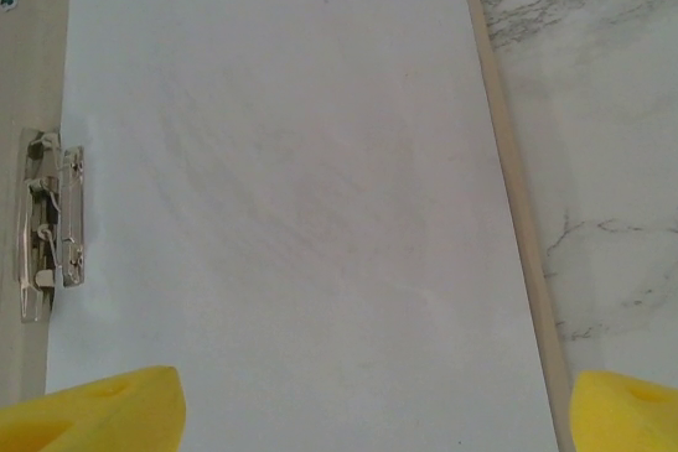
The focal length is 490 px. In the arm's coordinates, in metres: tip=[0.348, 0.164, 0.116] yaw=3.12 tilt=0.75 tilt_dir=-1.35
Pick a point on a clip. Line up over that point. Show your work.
Clip: at (50, 221)
Where the gripper would land: (436, 373)
Error right in the image ≈ -0.189 m
Error up in the image ≈ 0.070 m
Image right, in the arm's axes = (cos(yaw), sin(yaw)) = (cos(3.12), sin(3.12)) = (-1.000, 0.022)
Image up, in the arm's axes = (-sin(yaw), cos(yaw)) = (-0.022, -1.000)
Move = error right × image right + error up × image up = -0.189 × (-1.000, 0.022) + 0.070 × (-0.022, -1.000) = (0.187, -0.074) m
New position = tip + move = (0.348, 0.164) + (0.187, -0.074) = (0.535, 0.090) m
Distance to move = √(0.187² + (-0.074)²) = 0.201 m
Lined up already (within 0.02 m)? 0.201 ≥ 0.02, so no
